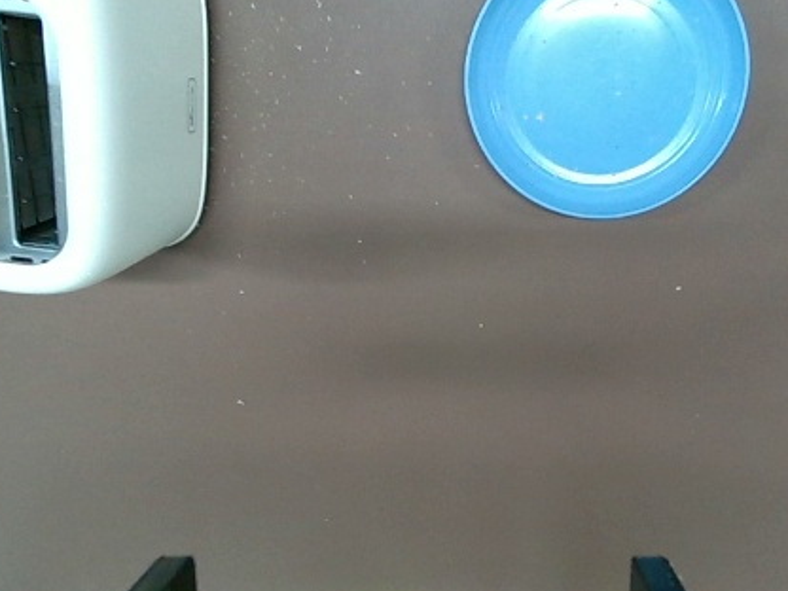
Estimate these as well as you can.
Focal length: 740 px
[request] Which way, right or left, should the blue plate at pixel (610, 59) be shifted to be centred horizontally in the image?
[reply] Left
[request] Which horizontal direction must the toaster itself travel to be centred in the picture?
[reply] Right
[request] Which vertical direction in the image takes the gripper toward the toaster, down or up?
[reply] Up
